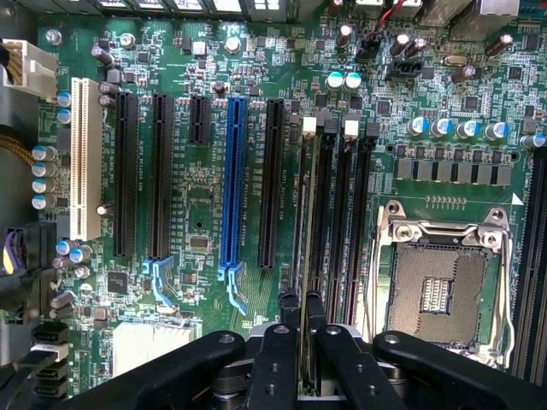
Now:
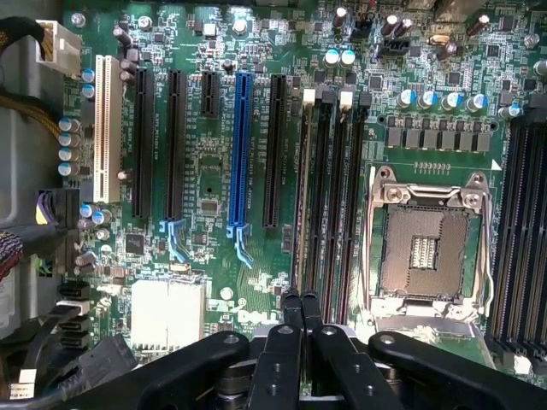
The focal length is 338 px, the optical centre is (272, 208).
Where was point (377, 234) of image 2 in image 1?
[384, 275]
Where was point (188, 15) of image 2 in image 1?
[175, 32]
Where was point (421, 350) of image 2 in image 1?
on the gripper
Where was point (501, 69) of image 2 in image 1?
[523, 93]
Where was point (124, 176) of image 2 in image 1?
[104, 211]
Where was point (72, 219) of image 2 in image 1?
[47, 258]
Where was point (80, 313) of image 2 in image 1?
[57, 359]
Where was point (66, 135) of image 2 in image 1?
[40, 165]
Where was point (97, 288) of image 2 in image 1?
[77, 330]
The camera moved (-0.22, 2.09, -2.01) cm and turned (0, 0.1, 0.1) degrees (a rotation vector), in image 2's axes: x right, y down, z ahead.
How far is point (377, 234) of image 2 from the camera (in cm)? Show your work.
Match in image 1: (384, 275)
Lens distortion: small
Corrected for the turn = (384, 275) rotated by (0, -0.1, -0.1) degrees = (383, 275)
Parallax in y = 275 - 234 = 41 px
Pixels from centre = 275 - 208 = 67 px
Depth = (focal length × move down - pixels from centre × move ahead) / parallax = (338 × 2.09 - 67 × (-2.01)) / 41 = (706.42 - (-134.67)) / 41 = 841.09 / 41 = 20.5 cm
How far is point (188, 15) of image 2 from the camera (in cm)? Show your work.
Match in image 1: (175, 32)
Lens distortion: small
Corrected for the turn = (175, 32) rotated by (0, -0.1, -0.1) degrees = (174, 32)
Parallax in y = 32 - 15 = 17 px
Pixels from centre = 32 - 208 = -176 px
Depth = (focal length × move down - pixels from centre × move ahead) / parallax = (338 × 2.09 - (-176) × (-2.01)) / 17 = (706.42 - 353.76) / 17 = 352.66 / 17 = 20.7 cm
